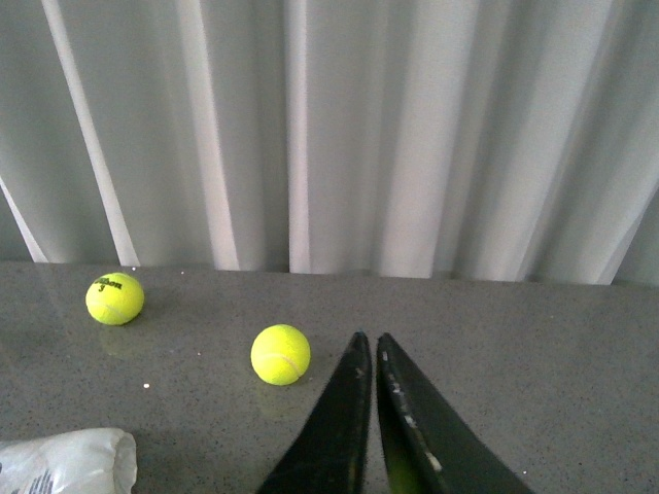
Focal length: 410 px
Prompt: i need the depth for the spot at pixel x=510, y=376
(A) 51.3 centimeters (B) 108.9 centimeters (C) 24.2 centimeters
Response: A

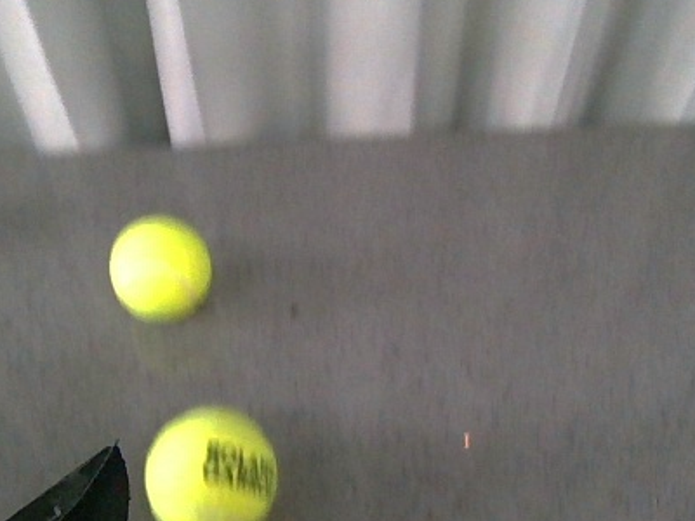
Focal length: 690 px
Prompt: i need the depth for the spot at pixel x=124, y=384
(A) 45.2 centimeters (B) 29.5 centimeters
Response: A

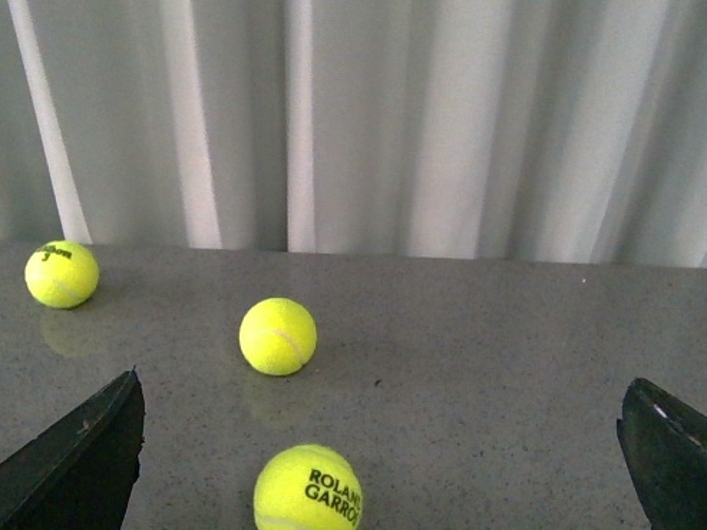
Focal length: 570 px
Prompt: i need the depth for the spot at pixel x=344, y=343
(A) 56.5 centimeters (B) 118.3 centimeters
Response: A

